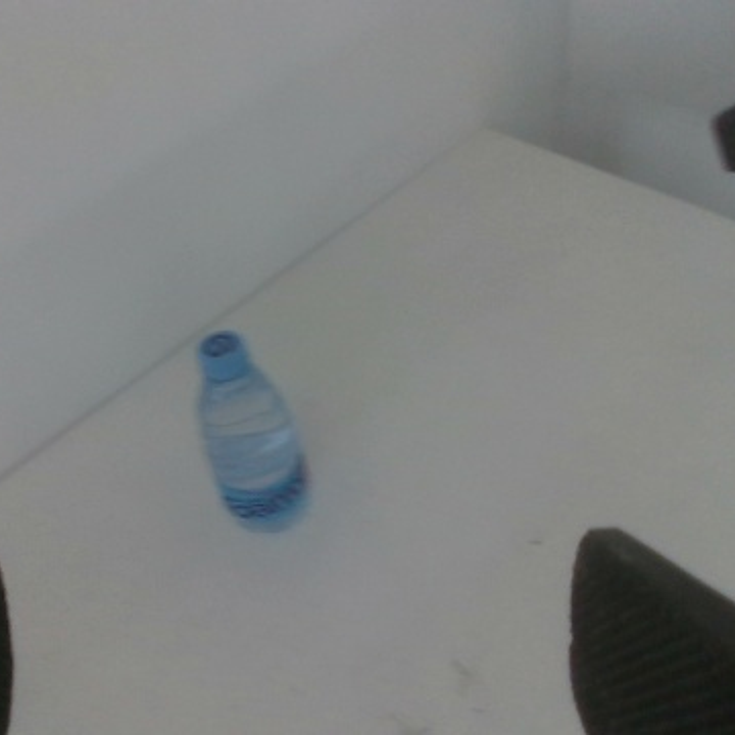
(1) For my lab report, what is the width of the bottle?
Solution: 5.8 cm
(2) Distance of the bottle from the lens?
Solution: 58.0 cm
(3) How far from the round blue cap seen at (225, 356) is the bottle seen at (248, 427)?
Solution: 5.7 cm
